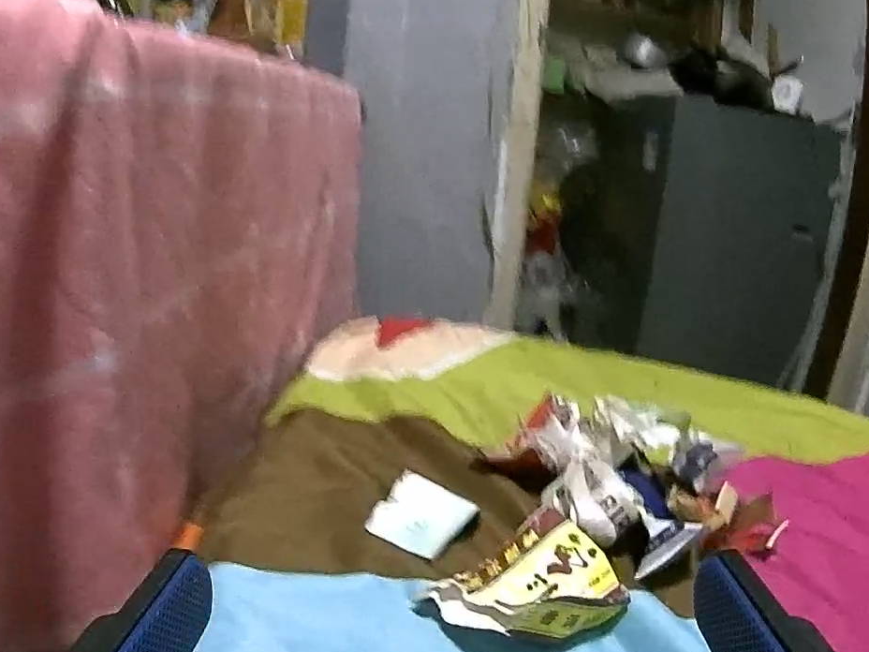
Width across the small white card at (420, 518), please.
Probably around 3.6 centimeters.
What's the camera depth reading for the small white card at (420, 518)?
Close to 25.6 centimeters.
